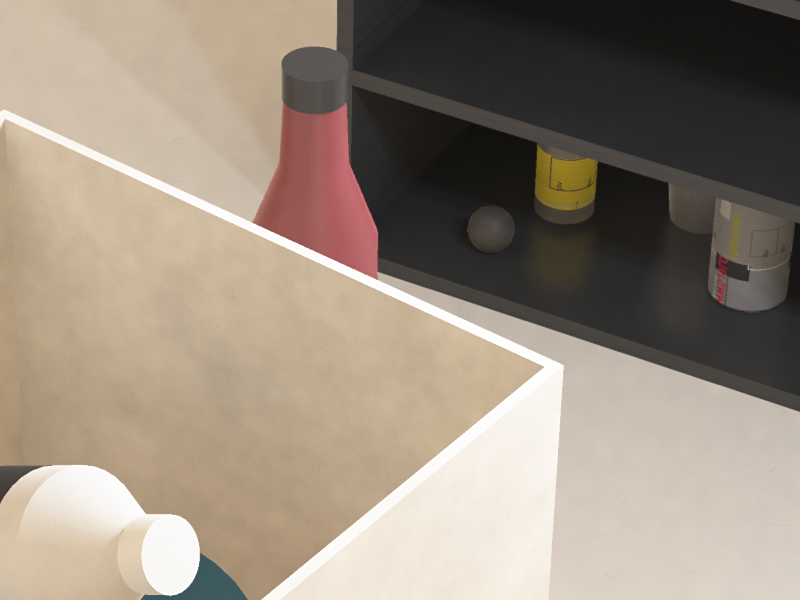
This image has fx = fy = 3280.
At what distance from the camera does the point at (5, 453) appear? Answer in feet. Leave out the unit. 5.0
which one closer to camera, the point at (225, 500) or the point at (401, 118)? point at (225, 500)
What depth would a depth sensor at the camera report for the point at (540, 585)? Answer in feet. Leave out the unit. 4.5
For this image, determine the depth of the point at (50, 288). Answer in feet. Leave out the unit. 4.9
